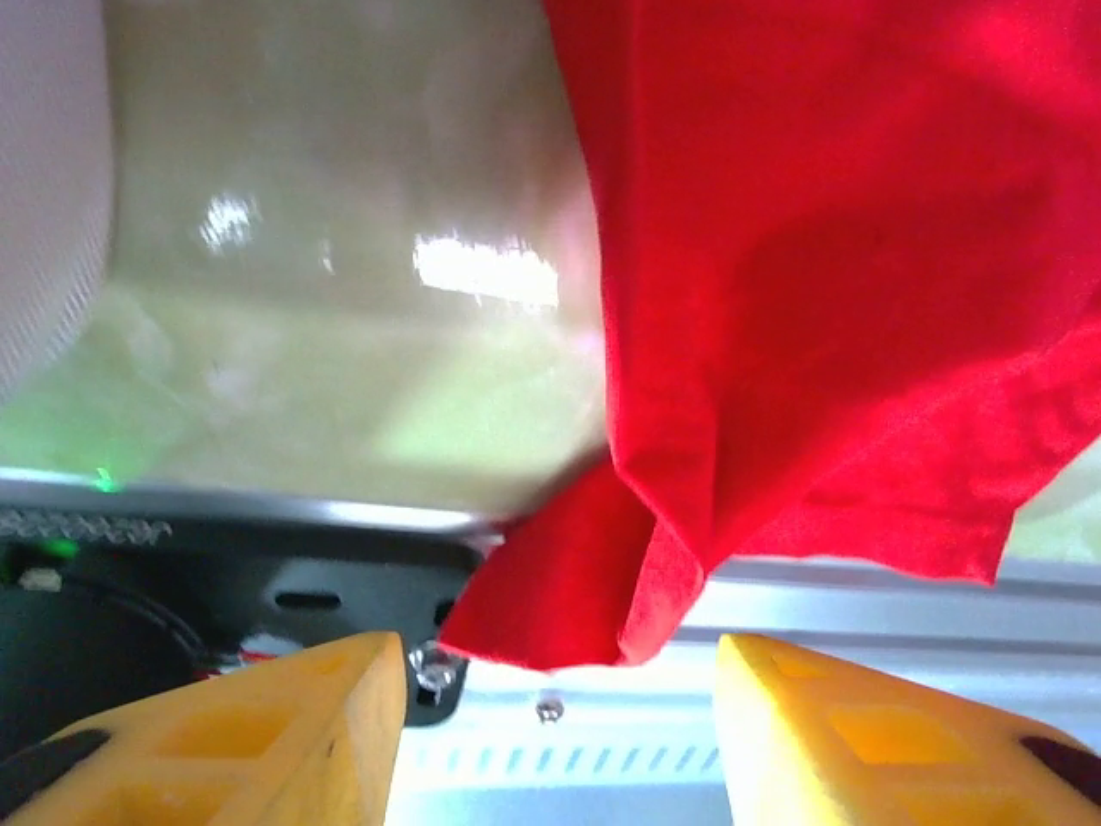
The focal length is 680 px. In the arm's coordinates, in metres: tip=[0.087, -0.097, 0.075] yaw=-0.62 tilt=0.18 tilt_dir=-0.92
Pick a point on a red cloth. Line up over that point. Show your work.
Red cloth: pixel (847, 190)
Where the gripper would land: (508, 385)
Gap right in the image ≈ 0.069 m
Gap up in the image ≈ 0.041 m
Image right, in the arm's axes = (cos(yaw), sin(yaw)) = (cos(-0.62), sin(-0.62)) = (0.814, -0.581)
Image up, in the arm's axes = (-sin(yaw), cos(yaw)) = (0.581, 0.814)
Move = gap right × image right + gap up × image up = 0.069 × (0.814, -0.581) + 0.041 × (0.581, 0.814) = (0.080, -0.007) m
Goal = tip + move = (0.087, -0.097) + (0.080, -0.007) = (0.167, -0.104) m
Distance to move = √(0.080² + (-0.007)²) = 0.080 m
Lined up already (within 0.02 m)? 0.080 ≥ 0.02, so no
